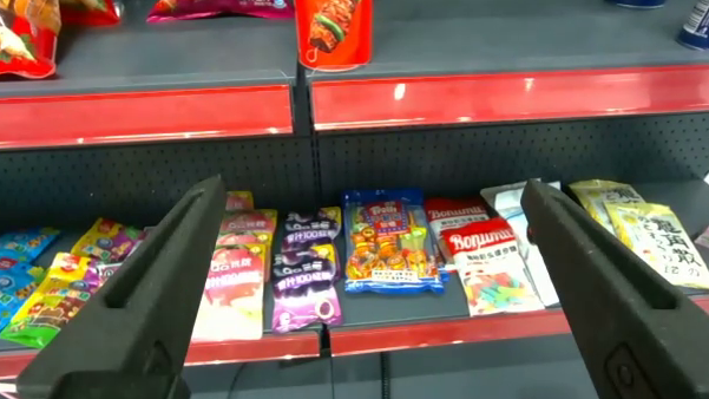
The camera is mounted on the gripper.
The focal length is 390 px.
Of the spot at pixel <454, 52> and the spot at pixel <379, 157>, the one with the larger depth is the spot at pixel <379, 157>.
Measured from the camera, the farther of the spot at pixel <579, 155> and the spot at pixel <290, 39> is the spot at pixel <579, 155>.
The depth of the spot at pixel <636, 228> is 71.4 cm.
